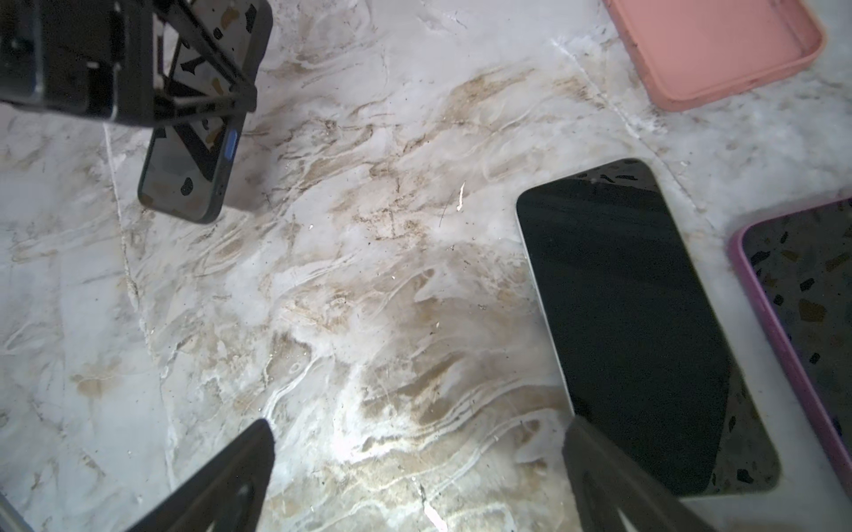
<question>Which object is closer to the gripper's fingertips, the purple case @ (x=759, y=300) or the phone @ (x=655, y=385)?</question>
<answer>The phone.</answer>
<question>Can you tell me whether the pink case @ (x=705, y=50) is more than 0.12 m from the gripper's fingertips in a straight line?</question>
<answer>Yes.</answer>
